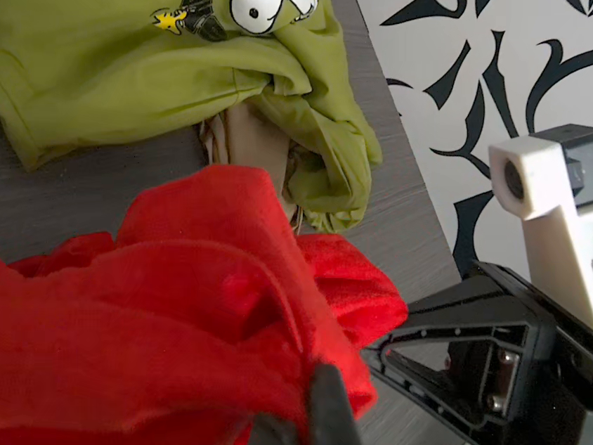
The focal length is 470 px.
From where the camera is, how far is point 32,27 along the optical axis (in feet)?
1.16

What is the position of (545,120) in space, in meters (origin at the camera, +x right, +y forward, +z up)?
(0.369, 0.680, 0.143)

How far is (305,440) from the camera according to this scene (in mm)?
82

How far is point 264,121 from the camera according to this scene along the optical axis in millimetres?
509

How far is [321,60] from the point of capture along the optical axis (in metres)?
0.51

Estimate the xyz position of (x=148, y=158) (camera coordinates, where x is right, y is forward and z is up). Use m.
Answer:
(-0.141, 0.448, 0.060)

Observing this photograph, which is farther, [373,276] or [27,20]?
[27,20]

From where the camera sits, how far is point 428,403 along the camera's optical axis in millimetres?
233

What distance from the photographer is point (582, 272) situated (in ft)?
0.68

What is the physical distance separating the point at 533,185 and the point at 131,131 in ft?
1.00

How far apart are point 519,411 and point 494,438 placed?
0.02 metres

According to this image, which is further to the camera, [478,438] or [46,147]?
[46,147]

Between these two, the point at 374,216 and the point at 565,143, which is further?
the point at 374,216

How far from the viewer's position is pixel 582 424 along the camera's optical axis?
0.19 metres

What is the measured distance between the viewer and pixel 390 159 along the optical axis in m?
0.71

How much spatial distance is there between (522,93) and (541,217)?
0.56 meters

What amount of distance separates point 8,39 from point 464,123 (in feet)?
2.14

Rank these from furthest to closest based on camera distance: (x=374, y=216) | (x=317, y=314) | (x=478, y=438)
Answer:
(x=374, y=216)
(x=478, y=438)
(x=317, y=314)

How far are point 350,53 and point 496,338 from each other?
582mm

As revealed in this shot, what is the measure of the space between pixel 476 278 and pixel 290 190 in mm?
276

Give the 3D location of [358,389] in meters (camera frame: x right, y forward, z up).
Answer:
(0.013, 0.107, -0.031)

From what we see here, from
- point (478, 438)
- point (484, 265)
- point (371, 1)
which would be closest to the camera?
point (478, 438)

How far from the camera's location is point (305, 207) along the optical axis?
49.9 centimetres
